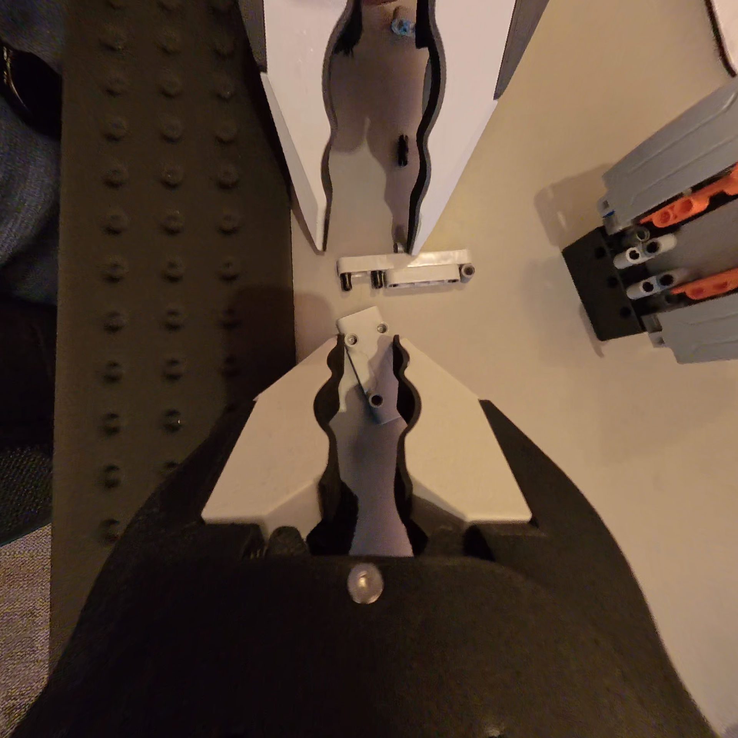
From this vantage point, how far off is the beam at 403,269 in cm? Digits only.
16.0
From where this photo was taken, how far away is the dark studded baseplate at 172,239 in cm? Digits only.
13.7
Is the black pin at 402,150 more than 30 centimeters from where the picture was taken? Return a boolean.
False
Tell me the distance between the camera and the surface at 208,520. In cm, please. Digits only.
6.2
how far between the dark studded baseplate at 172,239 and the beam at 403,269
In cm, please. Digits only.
10.8
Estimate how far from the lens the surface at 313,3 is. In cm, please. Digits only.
9.2
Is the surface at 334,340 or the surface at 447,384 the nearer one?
surface at 447,384
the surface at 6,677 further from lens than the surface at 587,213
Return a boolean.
True
